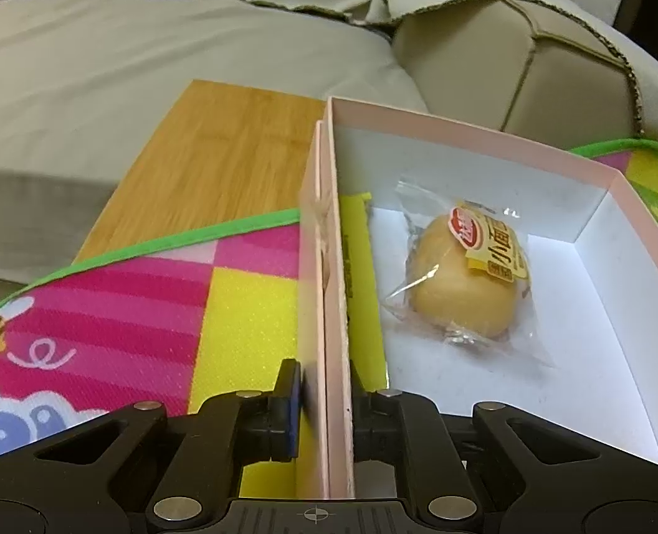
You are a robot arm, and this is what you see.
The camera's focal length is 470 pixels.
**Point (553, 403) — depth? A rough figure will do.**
20 cm.

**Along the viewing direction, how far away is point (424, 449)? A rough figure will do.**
8 cm.

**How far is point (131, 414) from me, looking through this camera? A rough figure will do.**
8 cm.

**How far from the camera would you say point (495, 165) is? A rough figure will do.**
24 cm.

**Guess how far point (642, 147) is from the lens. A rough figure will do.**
40 cm.

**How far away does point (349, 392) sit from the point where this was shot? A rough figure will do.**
11 cm.

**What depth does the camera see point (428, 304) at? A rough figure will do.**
20 cm.

